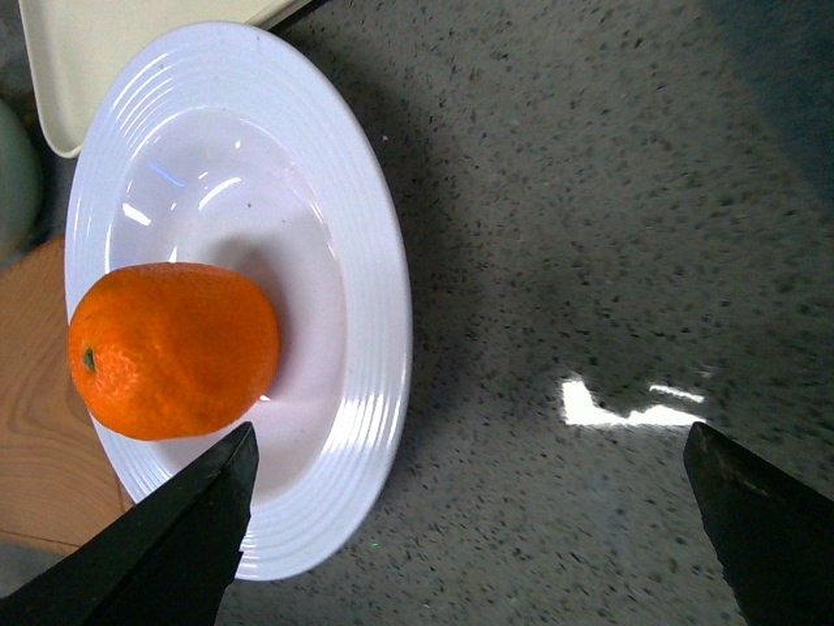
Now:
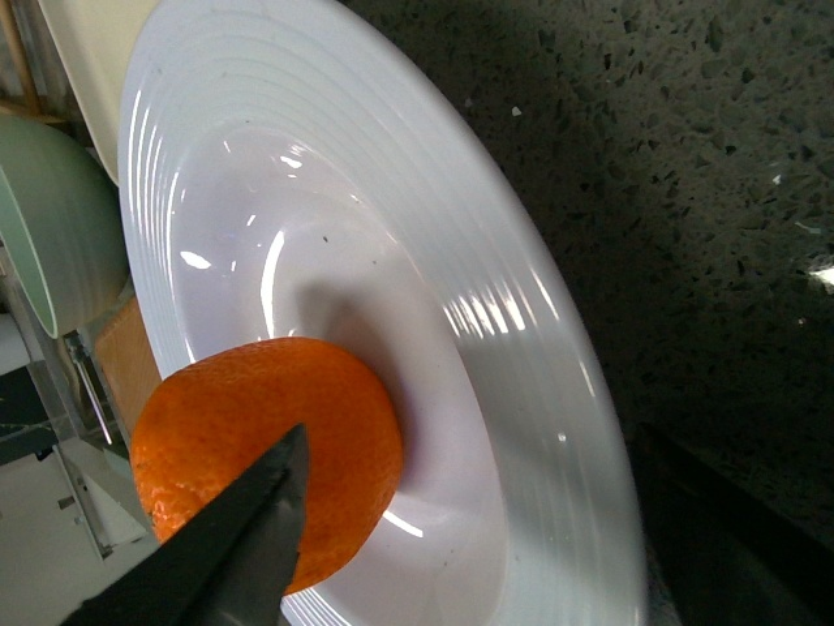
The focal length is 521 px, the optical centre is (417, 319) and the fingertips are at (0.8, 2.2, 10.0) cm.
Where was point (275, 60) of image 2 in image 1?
[260, 77]
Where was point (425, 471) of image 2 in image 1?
[294, 371]
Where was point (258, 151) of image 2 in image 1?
[223, 131]
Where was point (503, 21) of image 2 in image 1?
[385, 91]
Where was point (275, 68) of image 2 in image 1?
[259, 81]
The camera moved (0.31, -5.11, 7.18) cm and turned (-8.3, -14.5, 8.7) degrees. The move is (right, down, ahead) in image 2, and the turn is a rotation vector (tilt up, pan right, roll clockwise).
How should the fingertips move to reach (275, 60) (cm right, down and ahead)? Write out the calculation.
Same point in image 1: (260, 77)
Lens distortion: small
Without the rotation = (260, 77) rotated by (8.3, 14.5, -8.7) degrees = (349, 12)
Disparity in x = 349 - 275 = 74 px
Pixels from centre = 349 - 417 = -68 px
Depth = (focal length * move right - pixels from centre * move ahead) / disparity = (521 * 0.31 - (-68) * 7.18) / 74 = (161.51 - (-488.24)) / 74 = 649.75 / 74 = 8.8 cm
Right of the camera = (x - centre x) * depth / focal length = (275 - 417) * 8.8 / 521 = -2.4 cm
Down from the camera = (y - centre y) * depth / focal length = (60 - 319) * 8.8 / 521 = -4.4 cm
Offset = (right, down, depth) - fingertips = (-2.4, -4.4, 8.8) - (0.8, 2.2, 10.0) = (-3.2, -6.6, -1.2) cm
Between the fingers? no
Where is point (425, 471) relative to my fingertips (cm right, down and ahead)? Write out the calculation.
Same point in image 1: (294, 371)
Lens distortion: small
Without the rotation = (294, 371) rotated by (8.3, 14.5, -8.7) degrees = (431, 302)
Disparity in y = 302 - 471 = -169 px
Pixels from centre = 302 - 319 = -17 px
Depth = (focal length * move down - pixels from centre * move ahead) / disparity = (521 * (-5.11) - (-17) * 7.18) / (-169) = (-2662.31 - (-122.06)) / (-169) = -2540.25 / (-169) = 15.0 cm
Right of the camera = (x - centre x) * depth / focal length = (425 - 417) * 15.0 / 521 = 0.2 cm
Down from the camera = (y - centre y) * depth / focal length = (471 - 319) * 15.0 / 521 = 4.4 cm
Offset = (right, down, depth) - fingertips = (0.2, 4.4, 15.0) - (0.8, 2.2, 10.0) = (-0.6, 2.2, 5.0) cm
Between the fingers? no
